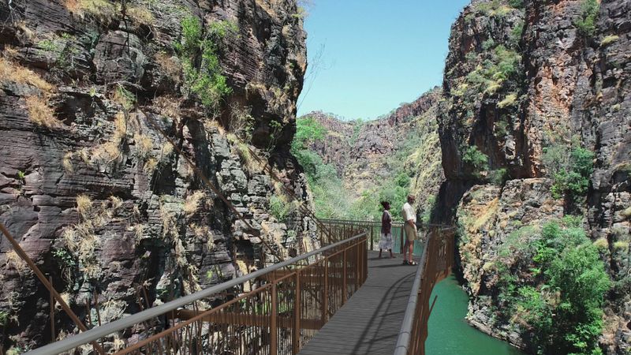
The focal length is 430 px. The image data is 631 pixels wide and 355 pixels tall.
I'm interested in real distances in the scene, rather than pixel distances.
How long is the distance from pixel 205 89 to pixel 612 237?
19535mm

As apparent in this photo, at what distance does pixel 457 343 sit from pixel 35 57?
24.7 metres

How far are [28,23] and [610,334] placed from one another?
2312 centimetres

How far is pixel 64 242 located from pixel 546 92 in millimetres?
28270

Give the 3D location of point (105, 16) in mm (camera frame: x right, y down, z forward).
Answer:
(-5144, -3928, 10406)

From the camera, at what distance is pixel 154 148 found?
1007cm

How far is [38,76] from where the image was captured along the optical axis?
8680 millimetres

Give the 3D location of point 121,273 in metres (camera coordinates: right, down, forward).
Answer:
(-3.84, 1.89, 8.39)

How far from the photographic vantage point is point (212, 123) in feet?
45.1

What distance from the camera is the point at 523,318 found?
21844 millimetres

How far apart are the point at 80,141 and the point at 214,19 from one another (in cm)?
795

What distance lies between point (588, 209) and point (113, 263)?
78.6 ft

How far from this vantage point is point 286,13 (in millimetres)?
19719

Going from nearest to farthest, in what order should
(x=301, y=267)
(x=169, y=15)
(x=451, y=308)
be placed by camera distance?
(x=301, y=267) → (x=169, y=15) → (x=451, y=308)

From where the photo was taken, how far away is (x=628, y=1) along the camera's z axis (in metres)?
23.6

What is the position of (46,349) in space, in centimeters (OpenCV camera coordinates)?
(-121, 77, 191)

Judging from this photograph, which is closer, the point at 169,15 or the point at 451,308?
the point at 169,15

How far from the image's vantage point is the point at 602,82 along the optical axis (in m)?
24.4

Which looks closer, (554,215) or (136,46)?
(136,46)

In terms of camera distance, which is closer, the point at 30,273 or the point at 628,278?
the point at 30,273

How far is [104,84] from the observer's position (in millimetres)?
9961

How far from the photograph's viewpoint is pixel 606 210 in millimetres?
21188

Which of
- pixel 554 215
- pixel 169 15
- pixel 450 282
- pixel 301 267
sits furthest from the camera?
pixel 450 282
